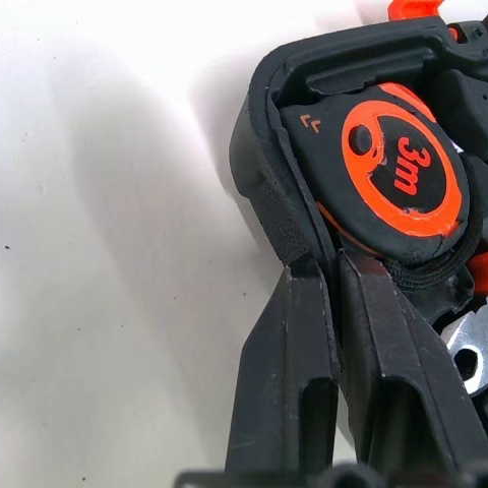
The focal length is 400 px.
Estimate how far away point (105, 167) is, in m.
0.131
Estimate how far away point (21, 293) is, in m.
0.112
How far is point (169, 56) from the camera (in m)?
0.151
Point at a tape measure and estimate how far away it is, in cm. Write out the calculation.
Location: (380, 165)
Opposite edges: (348, 95), (425, 260)
Span in pixels = sqrt((425 - 348)**2 + (260 - 95)**2) = 182 px
Actual span ~ 5.2 cm
Depth = focal length * actual span / span in pixels = 400 * 5.2 / 182 = 11.4 cm
